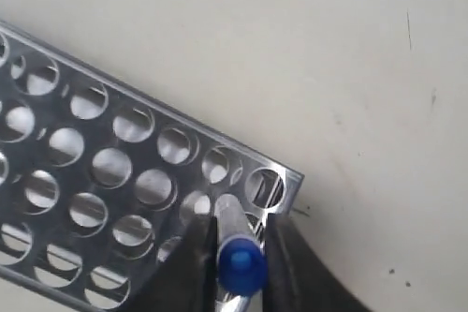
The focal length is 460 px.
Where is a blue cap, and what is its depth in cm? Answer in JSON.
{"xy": [241, 260], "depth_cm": 10.6}
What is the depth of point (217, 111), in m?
0.332
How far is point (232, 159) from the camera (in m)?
0.244
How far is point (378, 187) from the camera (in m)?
0.354
